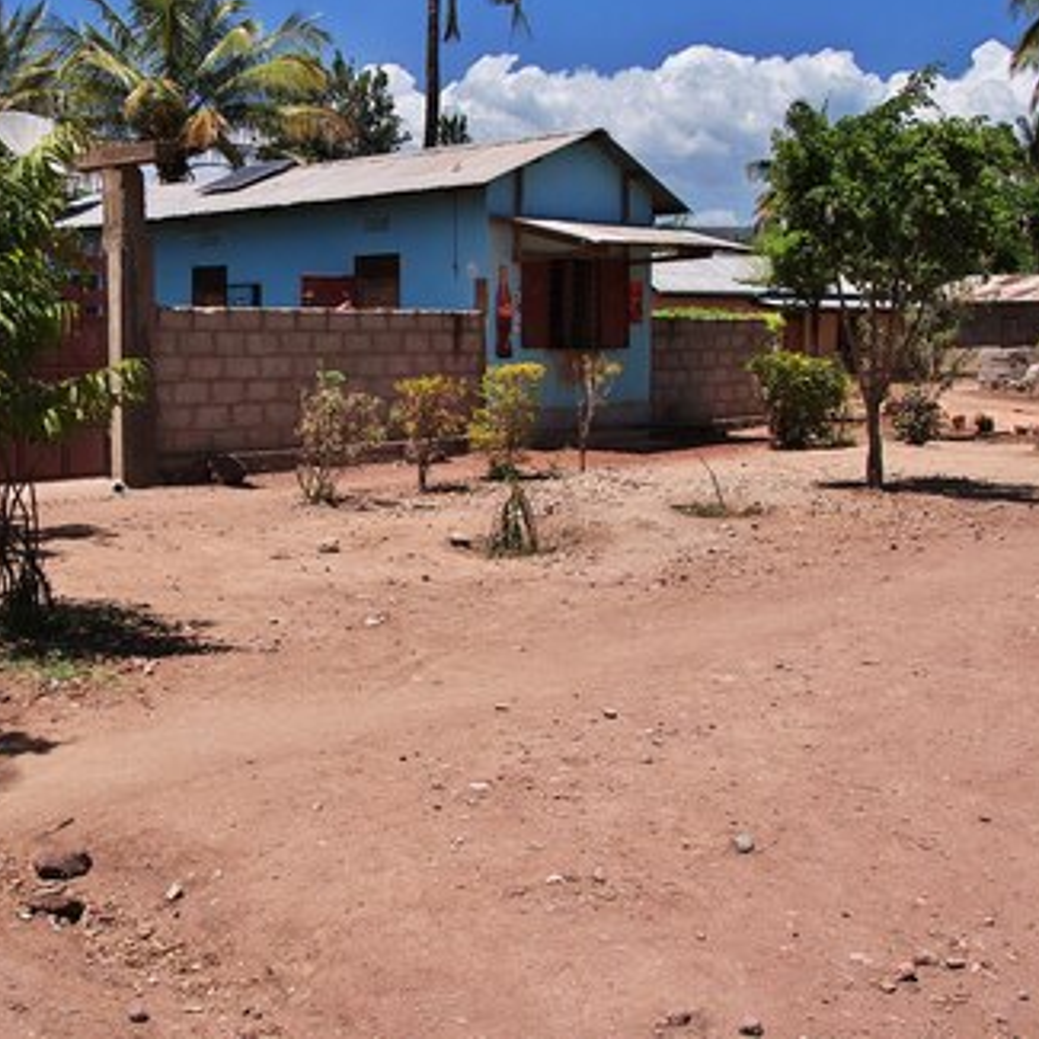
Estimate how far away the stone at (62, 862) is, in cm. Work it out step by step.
Edges: (32, 866), (93, 863)
True span ≈ 20.2 cm
Span in pixels = sqrt((93 - 32)^2 + (866 - 863)^2) = 61 px
Focal length ≈ 1430 px
Distance = focal length * true span / span in pixels = 1430 * 20.2 / 61 = 473.5 cm
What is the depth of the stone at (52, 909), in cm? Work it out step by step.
Edges: (27, 899), (86, 912)
True span ≈ 18.8 cm
Span in pixels = sqrt((86 - 27)^2 + (912 - 899)^2) = 60 px
Distance = focal length * true span / span in pixels = 1430 * 18.8 / 60 = 448.1 cm
